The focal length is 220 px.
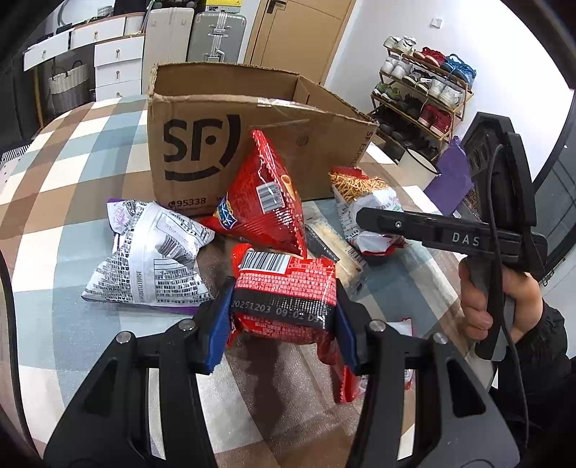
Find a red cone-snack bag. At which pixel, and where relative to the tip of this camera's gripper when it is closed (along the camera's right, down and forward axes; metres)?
(263, 202), offset (-0.014, -0.053, 0.031)

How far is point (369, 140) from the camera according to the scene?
22.3cm

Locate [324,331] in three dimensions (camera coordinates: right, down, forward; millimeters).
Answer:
(18, 44, 85)

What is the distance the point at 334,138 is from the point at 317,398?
23.2 centimetres

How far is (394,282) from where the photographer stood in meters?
0.225

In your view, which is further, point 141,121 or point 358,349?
point 141,121

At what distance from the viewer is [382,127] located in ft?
5.350

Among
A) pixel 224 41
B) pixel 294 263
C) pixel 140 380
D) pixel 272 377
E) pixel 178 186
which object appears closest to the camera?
pixel 140 380

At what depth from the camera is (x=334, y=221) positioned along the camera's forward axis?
0.839 ft

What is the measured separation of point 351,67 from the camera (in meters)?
2.021

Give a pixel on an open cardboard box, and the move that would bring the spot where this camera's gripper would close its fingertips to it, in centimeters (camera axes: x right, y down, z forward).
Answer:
(202, 144), offset (-6.0, -9.7, 2.1)

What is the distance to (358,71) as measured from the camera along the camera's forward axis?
77.10 inches

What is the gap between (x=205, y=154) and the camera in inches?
6.30

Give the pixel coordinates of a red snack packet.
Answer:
(284, 284)

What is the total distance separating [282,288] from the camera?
0.096 m

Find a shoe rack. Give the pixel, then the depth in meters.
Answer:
[421, 90], 1.182 meters

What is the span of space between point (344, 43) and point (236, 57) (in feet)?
5.115

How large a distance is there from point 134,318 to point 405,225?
0.731 ft

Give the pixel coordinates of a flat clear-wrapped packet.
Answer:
(335, 245)

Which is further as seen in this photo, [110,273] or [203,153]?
[203,153]

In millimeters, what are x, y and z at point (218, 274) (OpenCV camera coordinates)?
(-55, 41, 181)

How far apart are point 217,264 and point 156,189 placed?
8.5cm
